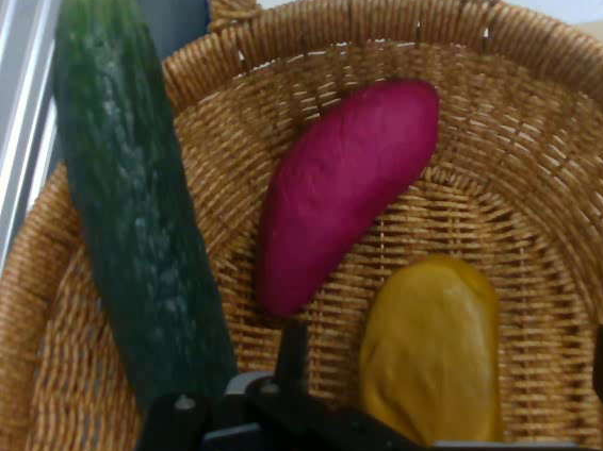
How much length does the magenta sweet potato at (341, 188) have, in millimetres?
Measured along its longest side, the magenta sweet potato at (341, 188) is about 104 millimetres.
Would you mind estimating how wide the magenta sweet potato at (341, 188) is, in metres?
For the magenta sweet potato at (341, 188), the width is 0.045 metres.
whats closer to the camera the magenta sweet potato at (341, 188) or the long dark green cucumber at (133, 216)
For the magenta sweet potato at (341, 188) versus the long dark green cucumber at (133, 216), closer to the camera is the long dark green cucumber.
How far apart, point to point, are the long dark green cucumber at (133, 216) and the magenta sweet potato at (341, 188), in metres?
The distance of the long dark green cucumber at (133, 216) from the magenta sweet potato at (341, 188) is about 0.079 metres.
